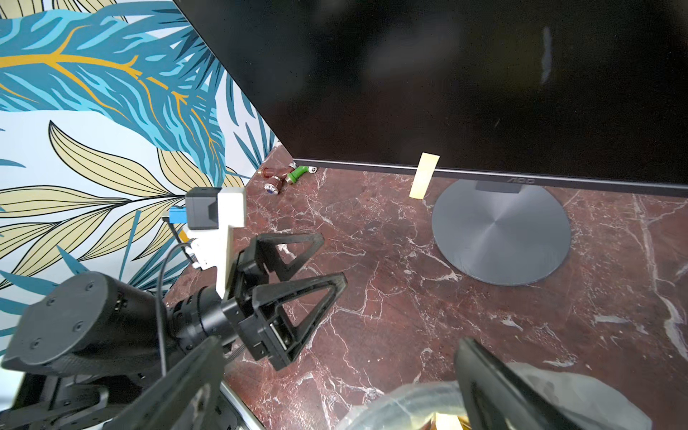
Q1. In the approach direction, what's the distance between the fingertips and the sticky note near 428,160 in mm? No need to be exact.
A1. 219

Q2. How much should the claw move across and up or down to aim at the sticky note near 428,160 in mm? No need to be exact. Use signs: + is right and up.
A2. [104, 11]

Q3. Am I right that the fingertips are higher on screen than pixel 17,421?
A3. yes

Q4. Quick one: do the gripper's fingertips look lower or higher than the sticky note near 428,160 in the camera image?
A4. lower

